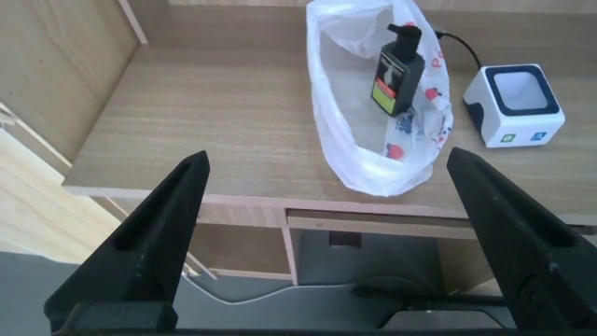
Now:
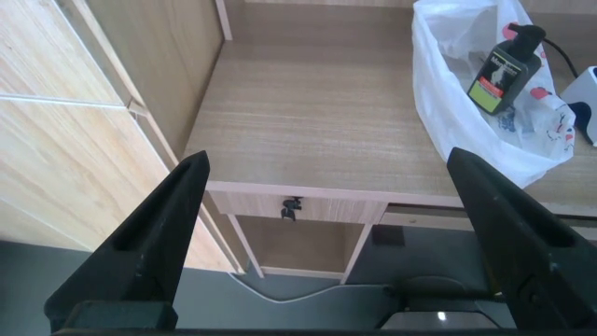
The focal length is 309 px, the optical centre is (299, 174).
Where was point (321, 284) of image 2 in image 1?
[273, 285]
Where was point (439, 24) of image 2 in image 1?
[341, 25]
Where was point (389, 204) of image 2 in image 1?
[287, 210]
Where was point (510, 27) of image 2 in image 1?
[390, 28]
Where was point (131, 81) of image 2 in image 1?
out of view
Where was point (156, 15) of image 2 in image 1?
[21, 21]
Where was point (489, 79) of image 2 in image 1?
[383, 80]
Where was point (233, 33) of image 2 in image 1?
[148, 36]
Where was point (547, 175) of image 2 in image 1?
[436, 178]
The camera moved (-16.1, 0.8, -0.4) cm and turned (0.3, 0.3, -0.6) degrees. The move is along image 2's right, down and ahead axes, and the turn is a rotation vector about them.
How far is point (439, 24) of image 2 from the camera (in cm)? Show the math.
In image 1: (341, 25)
Lens distortion: small
With the camera's turn undone = (341, 25) rotated by (-0.3, -0.3, 0.6) degrees = (341, 28)
Shift in x = 341 - 439 = -98 px
Pixels from centre = 341 - 299 = 42 px
Depth = (focal length * move right - pixels from centre * move ahead) / shift = (309 * (-16.1) - 42 * (-0.4)) / (-98) = (-4974.9 - (-16.8)) / (-98) = -4958.1 / (-98) = 50.6 cm
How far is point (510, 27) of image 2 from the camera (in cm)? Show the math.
In image 1: (390, 28)
Lens distortion: small
With the camera's turn undone = (390, 28) rotated by (-0.3, -0.3, 0.6) degrees = (390, 31)
Shift in x = 390 - 510 = -120 px
Pixels from centre = 390 - 299 = 91 px
Depth = (focal length * move right - pixels from centre * move ahead) / shift = (309 * (-16.1) - 91 * (-0.4)) / (-120) = (-4974.9 - (-36.4)) / (-120) = -4938.5 / (-120) = 41.2 cm
